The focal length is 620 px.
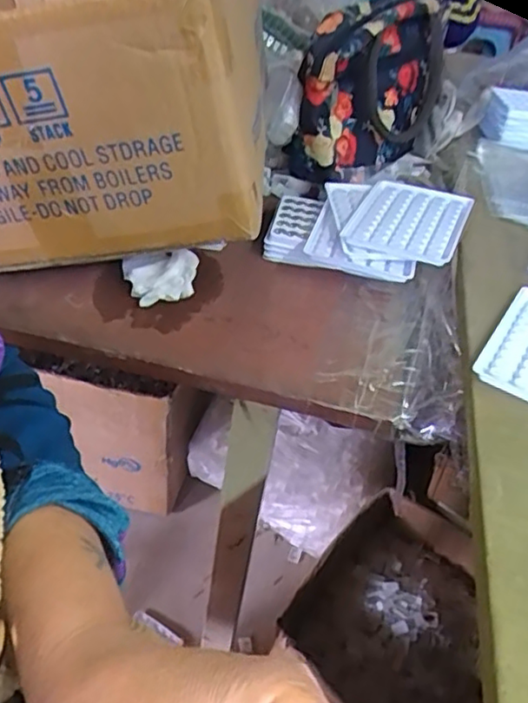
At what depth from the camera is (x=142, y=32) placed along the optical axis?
0.350 meters

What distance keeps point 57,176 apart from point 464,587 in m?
0.948

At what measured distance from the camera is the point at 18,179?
1.376 feet

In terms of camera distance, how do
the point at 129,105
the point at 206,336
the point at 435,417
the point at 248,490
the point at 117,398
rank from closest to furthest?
1. the point at 129,105
2. the point at 435,417
3. the point at 206,336
4. the point at 248,490
5. the point at 117,398

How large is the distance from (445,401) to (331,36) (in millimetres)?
381

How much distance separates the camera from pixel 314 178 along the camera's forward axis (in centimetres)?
63.9

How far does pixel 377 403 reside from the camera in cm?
43.5

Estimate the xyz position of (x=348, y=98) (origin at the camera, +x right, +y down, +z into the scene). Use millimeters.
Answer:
(83, -249, 609)

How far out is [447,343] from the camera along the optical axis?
478 mm

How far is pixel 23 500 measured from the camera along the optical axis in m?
0.272

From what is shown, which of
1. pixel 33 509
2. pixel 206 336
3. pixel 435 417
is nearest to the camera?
pixel 33 509

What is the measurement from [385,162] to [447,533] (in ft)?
2.181

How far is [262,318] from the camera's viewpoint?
49.2 cm

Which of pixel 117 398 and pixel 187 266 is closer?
pixel 187 266

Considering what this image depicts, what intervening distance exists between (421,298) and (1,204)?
13.25 inches

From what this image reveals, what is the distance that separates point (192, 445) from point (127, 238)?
718 mm

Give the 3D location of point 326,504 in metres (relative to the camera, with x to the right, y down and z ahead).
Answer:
(0.108, 0.268, 1.091)

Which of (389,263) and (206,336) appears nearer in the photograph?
(206,336)

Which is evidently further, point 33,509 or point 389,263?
point 389,263

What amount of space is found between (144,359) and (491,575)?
0.862 feet

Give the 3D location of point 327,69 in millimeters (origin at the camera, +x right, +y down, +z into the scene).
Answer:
(59, -259, 568)

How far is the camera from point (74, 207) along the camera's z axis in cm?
43.3

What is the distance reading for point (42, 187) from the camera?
1.390ft
